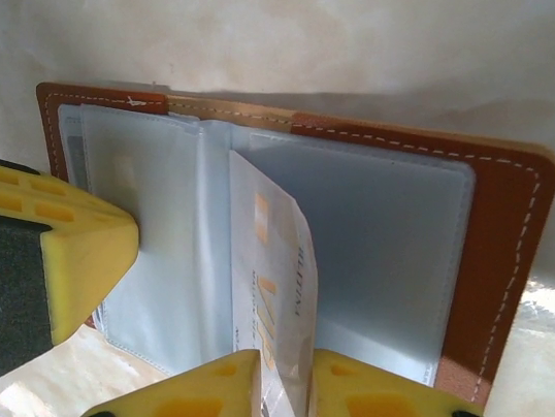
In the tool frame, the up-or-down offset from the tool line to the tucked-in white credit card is 0.018 m up.
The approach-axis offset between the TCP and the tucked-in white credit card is 0.017 m.
